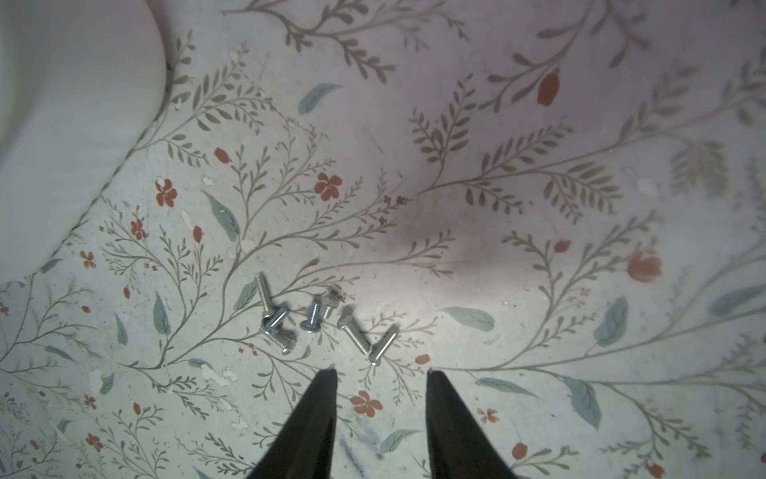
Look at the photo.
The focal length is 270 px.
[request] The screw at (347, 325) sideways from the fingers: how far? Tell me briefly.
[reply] Around 19 mm to the left.
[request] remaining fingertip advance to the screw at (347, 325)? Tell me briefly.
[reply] 47 mm more.
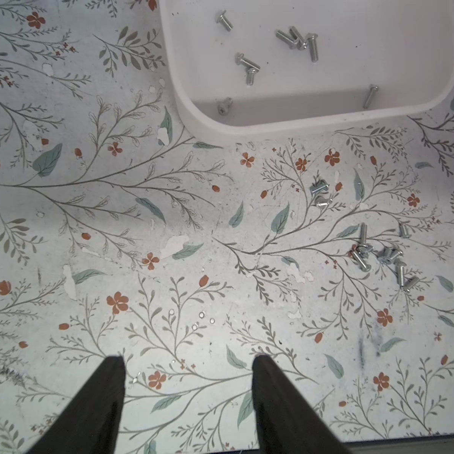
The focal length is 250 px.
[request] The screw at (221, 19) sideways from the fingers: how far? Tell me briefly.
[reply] Around 27 mm to the right.
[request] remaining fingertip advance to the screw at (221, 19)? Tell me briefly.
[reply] 243 mm more.
